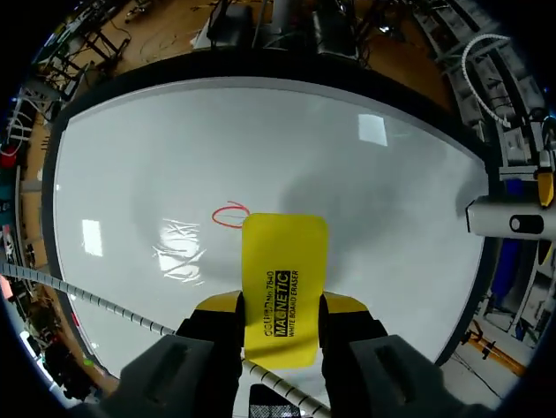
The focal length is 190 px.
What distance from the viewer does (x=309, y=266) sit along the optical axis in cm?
9.1

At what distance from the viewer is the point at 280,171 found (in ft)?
0.570

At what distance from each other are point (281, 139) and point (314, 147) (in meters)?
0.033

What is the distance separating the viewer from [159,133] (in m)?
0.162

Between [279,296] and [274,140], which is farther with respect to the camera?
[274,140]

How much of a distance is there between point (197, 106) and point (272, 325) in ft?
0.678

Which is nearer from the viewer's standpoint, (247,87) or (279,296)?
(279,296)

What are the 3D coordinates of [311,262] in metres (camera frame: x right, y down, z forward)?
(0.017, 0.028, 0.092)

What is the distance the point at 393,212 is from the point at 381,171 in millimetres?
49

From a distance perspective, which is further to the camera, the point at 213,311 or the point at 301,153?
the point at 301,153

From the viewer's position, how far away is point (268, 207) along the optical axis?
0.174m

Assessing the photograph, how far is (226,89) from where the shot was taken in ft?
0.541

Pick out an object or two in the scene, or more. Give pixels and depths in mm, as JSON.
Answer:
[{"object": "flat yellow rectangular eraser", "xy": [283, 281], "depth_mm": 89}]

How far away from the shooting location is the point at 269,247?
0.298ft

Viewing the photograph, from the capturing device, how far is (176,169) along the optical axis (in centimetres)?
16.6

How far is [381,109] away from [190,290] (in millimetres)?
306

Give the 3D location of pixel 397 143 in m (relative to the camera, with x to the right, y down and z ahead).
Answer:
(0.144, -0.080, 0.181)

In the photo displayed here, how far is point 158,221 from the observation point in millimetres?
167
